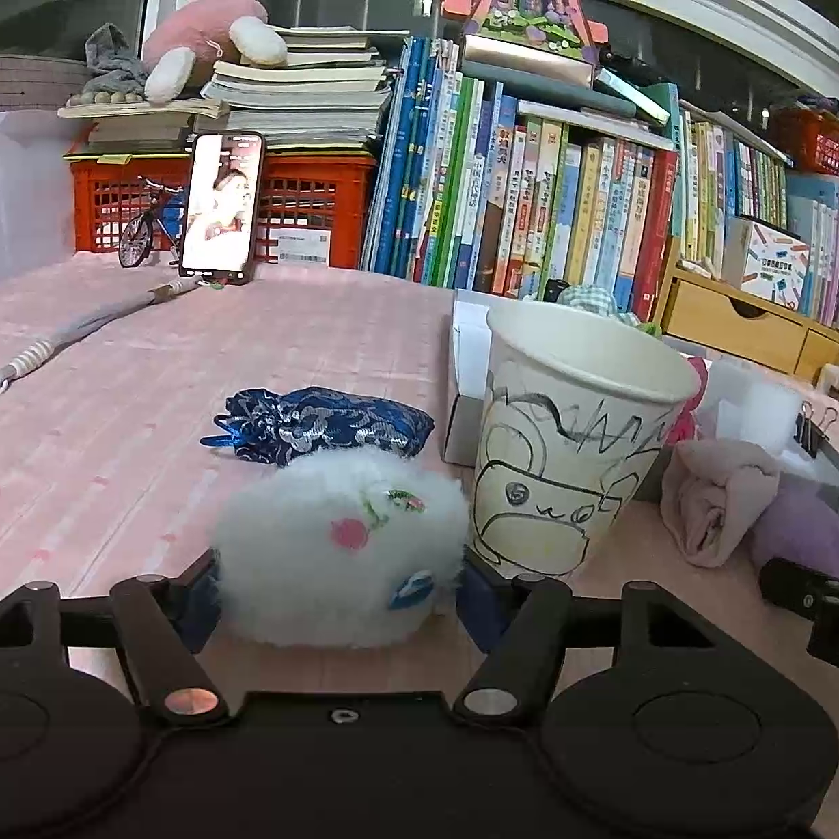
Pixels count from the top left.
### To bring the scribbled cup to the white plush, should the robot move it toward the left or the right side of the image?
left

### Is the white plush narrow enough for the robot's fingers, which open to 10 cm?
yes

